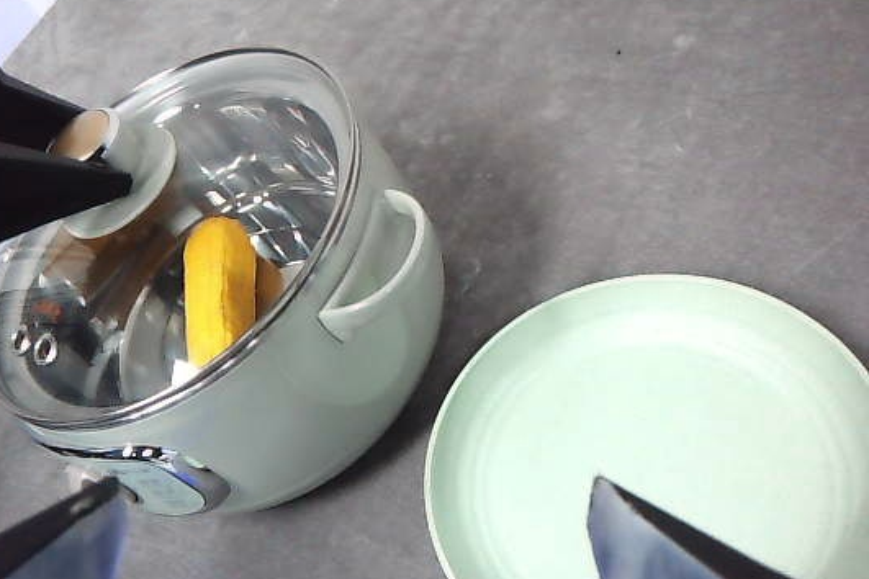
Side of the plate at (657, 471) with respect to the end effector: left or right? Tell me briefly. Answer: The plate at (657, 471) is positioned to the gripper's right.
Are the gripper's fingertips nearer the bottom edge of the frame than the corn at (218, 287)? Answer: Yes.
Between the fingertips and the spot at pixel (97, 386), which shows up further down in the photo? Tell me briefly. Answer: The fingertips are further down in the photo.
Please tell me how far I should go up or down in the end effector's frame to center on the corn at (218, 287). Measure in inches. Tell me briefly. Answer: You'd move 1.8 inches down.
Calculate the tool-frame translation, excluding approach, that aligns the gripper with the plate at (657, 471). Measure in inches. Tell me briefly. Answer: The gripper should go 5.5 inches right and 4.1 inches down.
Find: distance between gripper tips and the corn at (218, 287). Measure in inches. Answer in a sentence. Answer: The Euclidean distance from the gripper fingertips to the corn at (218, 287) is 12.0 inches.
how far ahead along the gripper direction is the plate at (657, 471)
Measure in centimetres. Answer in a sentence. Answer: The approach depth from the fingertips to the plate at (657, 471) is about 18.7 centimetres.
